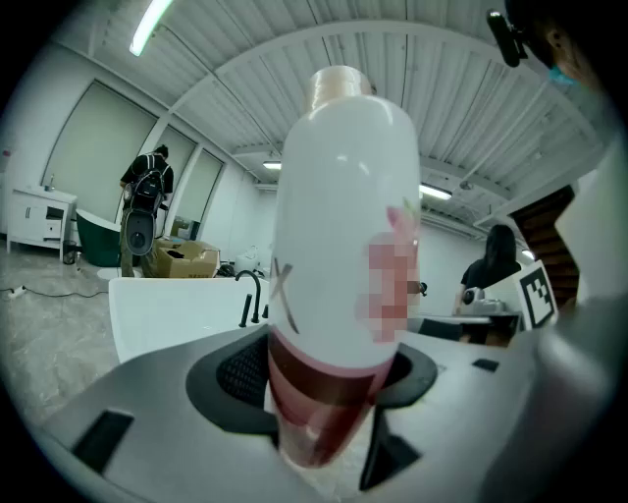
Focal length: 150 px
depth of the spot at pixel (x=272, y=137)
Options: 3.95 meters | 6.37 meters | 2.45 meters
2.45 meters
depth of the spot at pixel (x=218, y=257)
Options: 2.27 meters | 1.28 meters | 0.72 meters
2.27 meters
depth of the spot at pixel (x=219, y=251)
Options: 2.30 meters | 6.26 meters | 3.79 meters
2.30 meters
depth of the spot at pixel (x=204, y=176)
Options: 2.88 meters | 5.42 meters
2.88 meters
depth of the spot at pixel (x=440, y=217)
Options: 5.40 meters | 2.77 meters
2.77 meters
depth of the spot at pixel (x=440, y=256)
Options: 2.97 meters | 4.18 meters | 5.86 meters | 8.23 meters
2.97 meters
